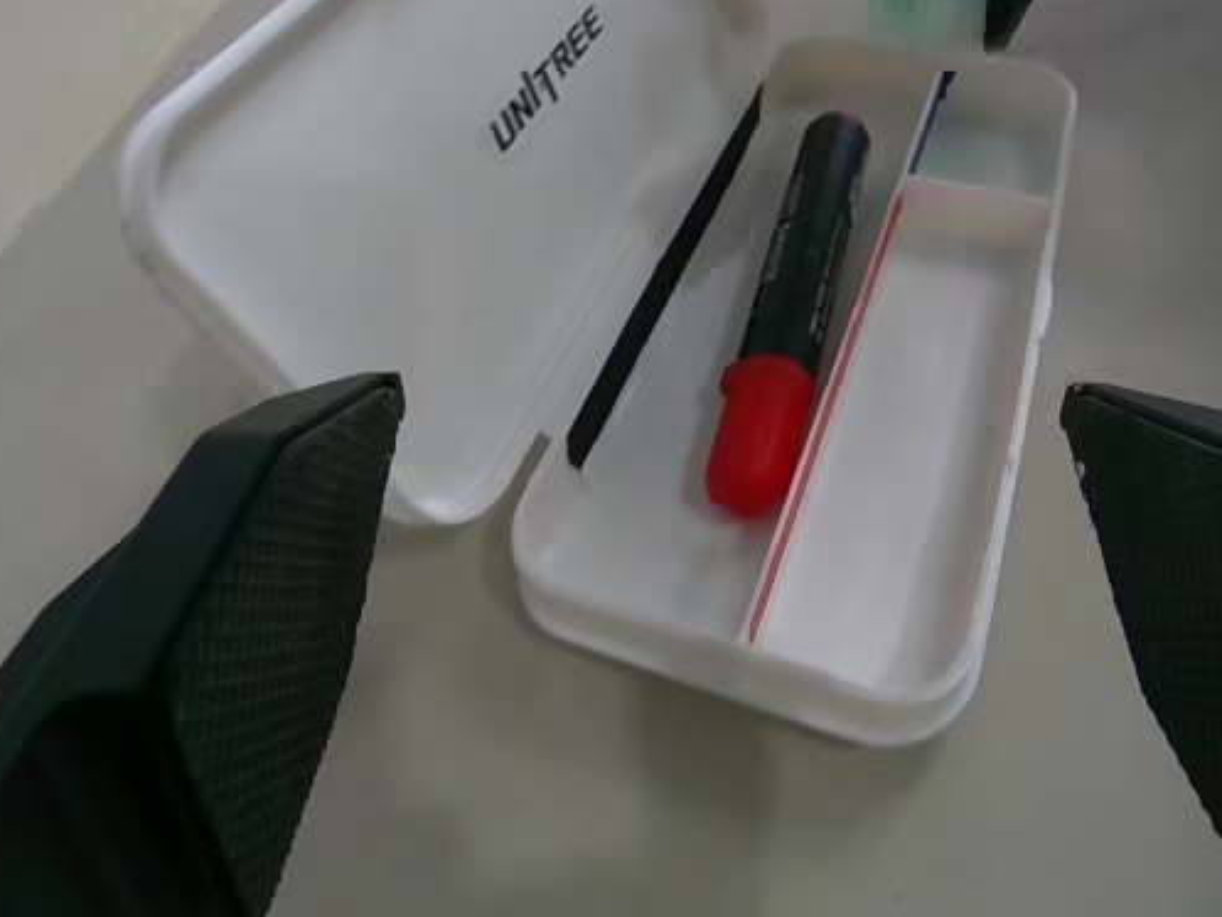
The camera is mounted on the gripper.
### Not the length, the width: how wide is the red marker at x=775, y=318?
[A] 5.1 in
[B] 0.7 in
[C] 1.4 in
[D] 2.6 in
[B] 0.7 in

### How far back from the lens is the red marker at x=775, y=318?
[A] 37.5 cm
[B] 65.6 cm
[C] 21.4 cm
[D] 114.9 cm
[C] 21.4 cm

